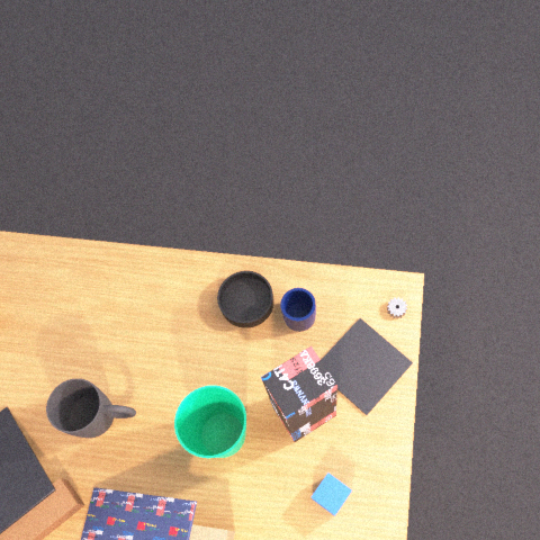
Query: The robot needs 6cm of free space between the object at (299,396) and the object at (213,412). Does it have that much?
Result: no
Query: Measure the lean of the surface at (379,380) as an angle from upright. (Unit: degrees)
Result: 90
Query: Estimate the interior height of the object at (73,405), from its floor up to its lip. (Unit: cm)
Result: 7
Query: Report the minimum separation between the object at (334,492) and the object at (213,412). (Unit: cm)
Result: 12
